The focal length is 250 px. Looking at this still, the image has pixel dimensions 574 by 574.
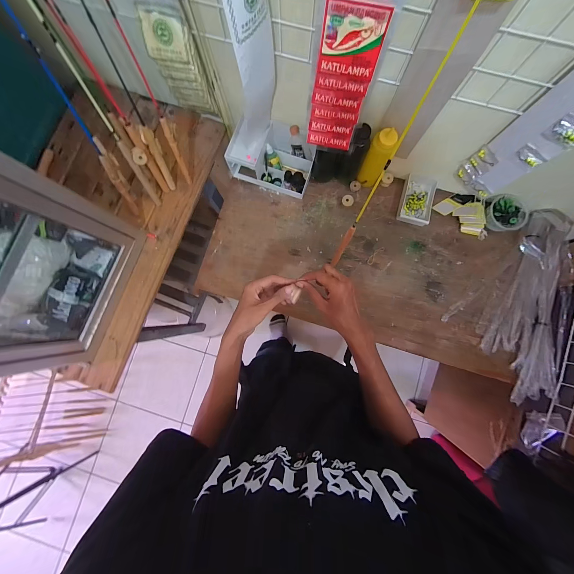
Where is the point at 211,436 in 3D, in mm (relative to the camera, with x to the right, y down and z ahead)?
(-121, 239, 403)

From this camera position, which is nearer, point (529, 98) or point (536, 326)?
point (529, 98)

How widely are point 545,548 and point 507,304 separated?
0.53 m

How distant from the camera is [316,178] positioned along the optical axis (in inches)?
30.51

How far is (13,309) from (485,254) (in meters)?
1.18

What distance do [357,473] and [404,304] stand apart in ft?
1.74

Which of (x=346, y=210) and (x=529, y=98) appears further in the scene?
(x=346, y=210)

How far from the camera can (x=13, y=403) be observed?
3.731ft

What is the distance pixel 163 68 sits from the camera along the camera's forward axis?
1.822 ft

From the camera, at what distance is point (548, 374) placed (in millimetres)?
633

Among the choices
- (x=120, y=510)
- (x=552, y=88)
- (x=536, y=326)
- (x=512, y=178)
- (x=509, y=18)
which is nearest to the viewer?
(x=120, y=510)

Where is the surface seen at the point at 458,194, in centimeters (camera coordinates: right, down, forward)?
(51.0, -27.5, 74.9)

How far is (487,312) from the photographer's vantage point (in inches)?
27.40

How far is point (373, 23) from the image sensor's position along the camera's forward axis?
381 millimetres

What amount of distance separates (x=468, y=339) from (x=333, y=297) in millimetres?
535

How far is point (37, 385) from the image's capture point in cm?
123.3

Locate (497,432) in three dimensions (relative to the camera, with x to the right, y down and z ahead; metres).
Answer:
(0.662, 0.458, 0.792)

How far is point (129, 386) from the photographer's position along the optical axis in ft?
4.68

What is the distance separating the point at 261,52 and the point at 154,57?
0.820 ft

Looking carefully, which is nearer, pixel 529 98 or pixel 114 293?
pixel 529 98

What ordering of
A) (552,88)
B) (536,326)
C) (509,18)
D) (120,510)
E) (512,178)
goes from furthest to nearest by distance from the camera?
(536,326) > (512,178) > (552,88) > (509,18) > (120,510)

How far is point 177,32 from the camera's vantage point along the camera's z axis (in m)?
0.49

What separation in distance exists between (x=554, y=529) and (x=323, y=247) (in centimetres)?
81.5
